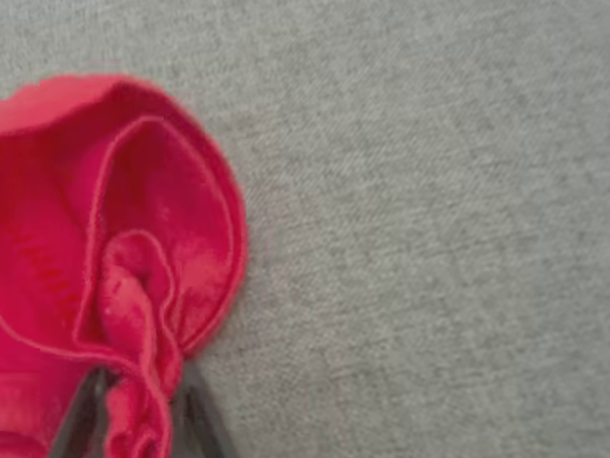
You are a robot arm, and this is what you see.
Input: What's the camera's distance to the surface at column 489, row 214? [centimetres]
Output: Around 11.2cm.
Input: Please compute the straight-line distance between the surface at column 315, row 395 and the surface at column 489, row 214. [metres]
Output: Around 0.042m.
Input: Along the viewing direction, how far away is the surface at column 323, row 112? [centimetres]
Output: Around 12.5cm.
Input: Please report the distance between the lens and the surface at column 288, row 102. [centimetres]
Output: Around 12.7cm.
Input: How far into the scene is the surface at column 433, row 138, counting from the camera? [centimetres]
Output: Around 12.1cm.
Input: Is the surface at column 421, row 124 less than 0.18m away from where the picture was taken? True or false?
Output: True.
